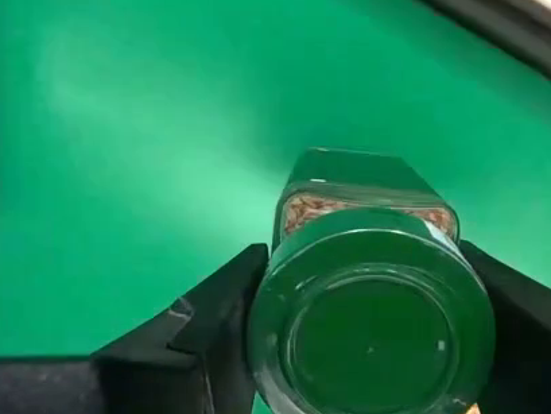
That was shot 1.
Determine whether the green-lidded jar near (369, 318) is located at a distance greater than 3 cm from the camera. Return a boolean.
true
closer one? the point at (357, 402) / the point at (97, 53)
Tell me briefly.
Closer: the point at (357, 402)
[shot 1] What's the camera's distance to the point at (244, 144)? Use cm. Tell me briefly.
The camera is 22.6 cm from the point at (244, 144).
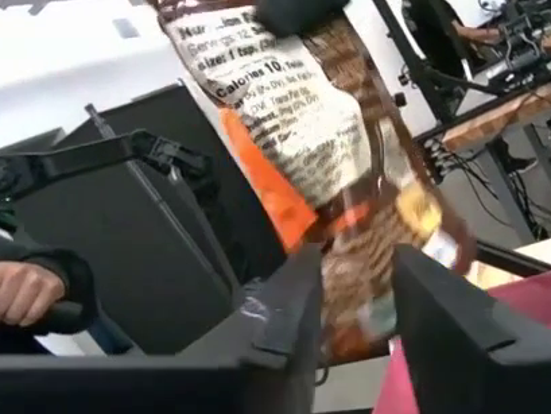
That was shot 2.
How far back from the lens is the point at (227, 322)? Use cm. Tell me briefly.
Looks like 6.9 cm.
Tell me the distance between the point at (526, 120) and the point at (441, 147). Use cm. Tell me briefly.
Somewhere around 30.5 cm.
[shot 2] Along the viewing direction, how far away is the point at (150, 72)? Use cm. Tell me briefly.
Roughly 358.6 cm.
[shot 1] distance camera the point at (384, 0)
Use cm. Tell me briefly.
Roughly 19.8 cm from the viewpoint.
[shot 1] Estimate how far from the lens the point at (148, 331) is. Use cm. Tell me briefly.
Maybe 6.7 cm.
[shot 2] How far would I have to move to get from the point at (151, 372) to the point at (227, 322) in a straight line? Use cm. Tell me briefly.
Somewhere around 3.3 cm.
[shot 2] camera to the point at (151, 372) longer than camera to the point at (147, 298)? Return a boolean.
false
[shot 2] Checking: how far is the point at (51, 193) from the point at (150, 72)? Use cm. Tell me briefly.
About 133.0 cm apart.
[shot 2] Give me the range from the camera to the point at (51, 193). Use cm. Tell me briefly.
Around 277.0 cm.
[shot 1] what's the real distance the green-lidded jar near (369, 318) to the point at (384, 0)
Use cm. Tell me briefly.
About 17.5 cm apart.
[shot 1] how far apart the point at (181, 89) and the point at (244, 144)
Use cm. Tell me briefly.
Estimated: 4.3 cm.
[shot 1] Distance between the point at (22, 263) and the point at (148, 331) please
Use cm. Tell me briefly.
It comes to 23.7 cm.
